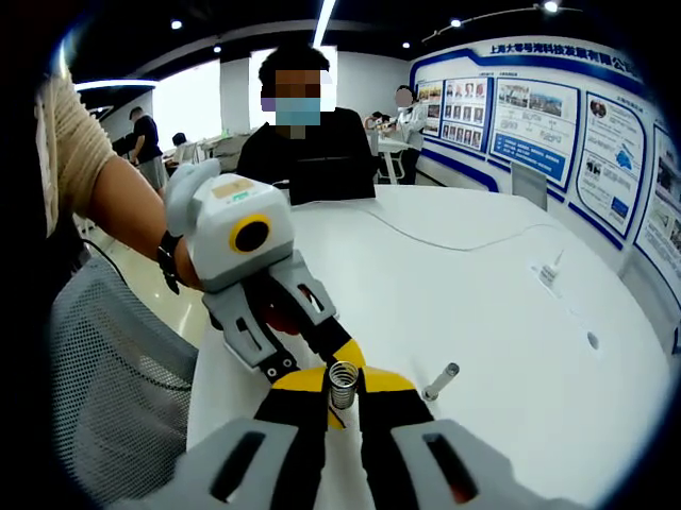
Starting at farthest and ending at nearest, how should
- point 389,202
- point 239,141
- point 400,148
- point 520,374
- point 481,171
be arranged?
point 239,141
point 481,171
point 400,148
point 389,202
point 520,374

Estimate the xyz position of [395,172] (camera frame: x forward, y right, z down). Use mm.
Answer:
(2233, 541, -961)

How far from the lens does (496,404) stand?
159 millimetres

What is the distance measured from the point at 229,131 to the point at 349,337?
15.227ft

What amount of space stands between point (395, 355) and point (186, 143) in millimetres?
4026

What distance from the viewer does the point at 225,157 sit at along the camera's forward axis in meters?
3.586

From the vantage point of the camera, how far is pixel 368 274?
0.331 metres

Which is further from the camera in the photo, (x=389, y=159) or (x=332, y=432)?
(x=389, y=159)

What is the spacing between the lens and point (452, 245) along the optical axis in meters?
0.405

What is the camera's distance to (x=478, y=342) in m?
0.227

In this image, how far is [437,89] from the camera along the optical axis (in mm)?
2743

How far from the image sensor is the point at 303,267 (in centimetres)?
16.9

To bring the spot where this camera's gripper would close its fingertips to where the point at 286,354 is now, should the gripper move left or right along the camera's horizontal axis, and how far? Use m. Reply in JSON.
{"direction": "left", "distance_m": 0.042}

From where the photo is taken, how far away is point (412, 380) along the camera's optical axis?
0.641 feet

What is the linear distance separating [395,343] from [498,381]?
0.443 feet

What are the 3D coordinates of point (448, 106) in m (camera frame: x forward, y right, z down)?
(2.652, 1.649, -2.474)

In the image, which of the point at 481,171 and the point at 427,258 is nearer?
the point at 427,258

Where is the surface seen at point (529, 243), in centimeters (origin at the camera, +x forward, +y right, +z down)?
(43.6, 47.9, -4.7)

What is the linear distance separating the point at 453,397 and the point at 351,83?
492.4 centimetres

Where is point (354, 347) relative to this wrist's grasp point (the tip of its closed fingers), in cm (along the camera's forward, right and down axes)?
(2.4, 0.3, -0.1)

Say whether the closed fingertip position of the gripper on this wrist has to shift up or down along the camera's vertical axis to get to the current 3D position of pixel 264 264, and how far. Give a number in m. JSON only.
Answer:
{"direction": "up", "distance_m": 0.060}

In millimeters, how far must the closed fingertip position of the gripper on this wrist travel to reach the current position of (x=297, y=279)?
71

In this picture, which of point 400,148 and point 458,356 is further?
point 400,148

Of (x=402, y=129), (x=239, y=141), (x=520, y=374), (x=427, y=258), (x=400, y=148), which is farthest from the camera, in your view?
(x=239, y=141)

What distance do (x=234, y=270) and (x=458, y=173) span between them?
360.2cm

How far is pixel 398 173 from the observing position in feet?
7.441

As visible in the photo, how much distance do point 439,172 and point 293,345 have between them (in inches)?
155.40
